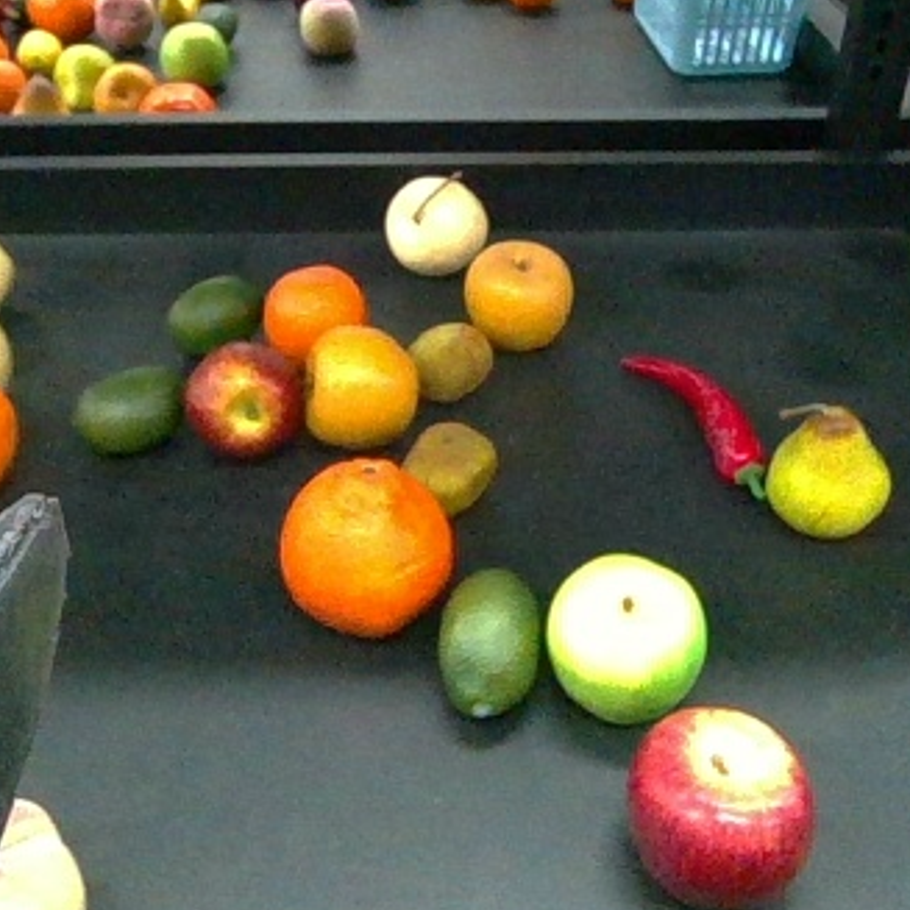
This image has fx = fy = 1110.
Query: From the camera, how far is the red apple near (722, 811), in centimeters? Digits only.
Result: 47.1
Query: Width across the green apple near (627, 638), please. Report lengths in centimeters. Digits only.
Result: 8.4
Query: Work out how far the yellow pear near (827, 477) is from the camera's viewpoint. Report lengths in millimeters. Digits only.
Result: 677
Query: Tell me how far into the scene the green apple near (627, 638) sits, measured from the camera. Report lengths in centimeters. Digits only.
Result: 56.0
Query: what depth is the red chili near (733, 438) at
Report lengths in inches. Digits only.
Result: 29.5
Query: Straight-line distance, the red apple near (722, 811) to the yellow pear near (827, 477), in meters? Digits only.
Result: 0.262
